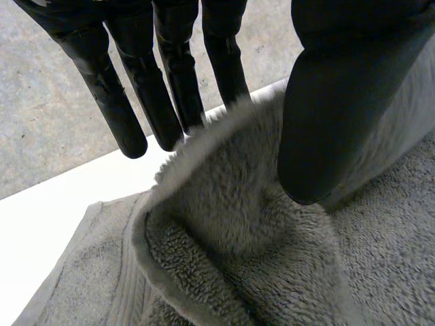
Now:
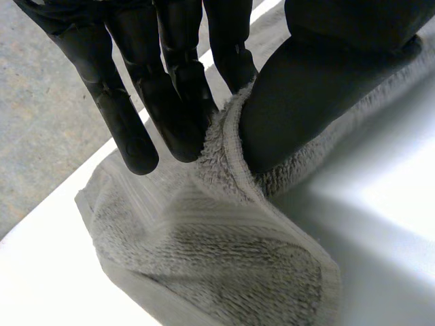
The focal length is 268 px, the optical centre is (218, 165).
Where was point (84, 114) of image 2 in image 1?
[16, 153]
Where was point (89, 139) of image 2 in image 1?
[11, 179]
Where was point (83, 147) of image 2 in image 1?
[0, 187]
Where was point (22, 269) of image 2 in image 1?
out of view
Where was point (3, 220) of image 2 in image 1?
out of view
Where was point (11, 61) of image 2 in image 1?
out of view
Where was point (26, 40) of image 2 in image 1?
out of view
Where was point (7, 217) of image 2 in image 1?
out of view
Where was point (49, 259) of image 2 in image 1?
out of view
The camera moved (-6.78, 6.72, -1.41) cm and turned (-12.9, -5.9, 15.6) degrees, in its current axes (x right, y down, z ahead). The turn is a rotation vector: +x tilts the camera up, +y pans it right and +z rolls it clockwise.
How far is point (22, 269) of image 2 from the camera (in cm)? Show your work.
In image 1: out of view, so can't triangulate
Estimated depth ≈ 36.1 cm
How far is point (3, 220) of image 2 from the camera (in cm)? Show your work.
In image 1: out of view, so can't triangulate
Estimated depth ≈ 55.4 cm
